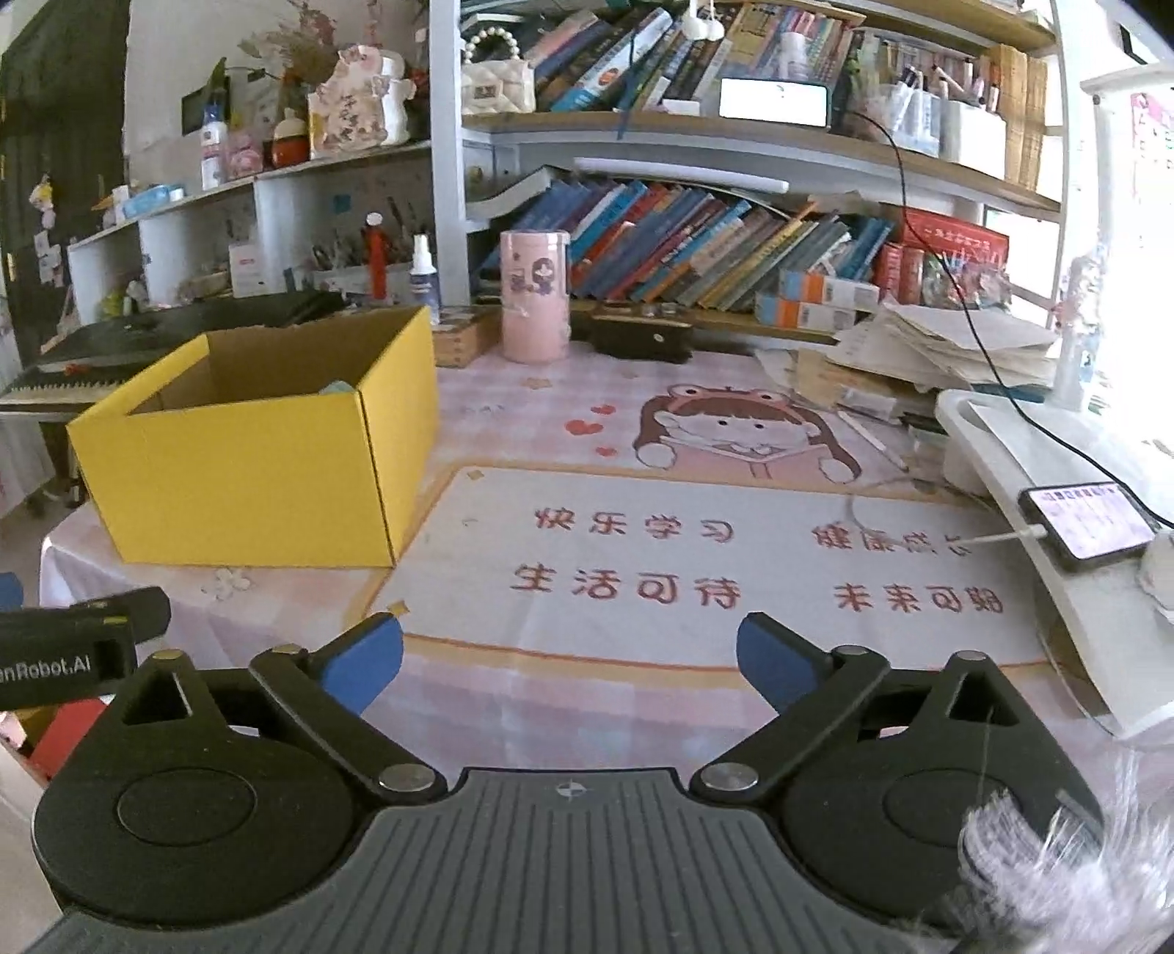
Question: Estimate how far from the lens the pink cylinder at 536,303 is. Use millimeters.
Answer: 628

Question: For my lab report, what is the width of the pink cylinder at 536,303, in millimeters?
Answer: 80

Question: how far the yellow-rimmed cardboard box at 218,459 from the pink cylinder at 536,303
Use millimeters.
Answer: 437

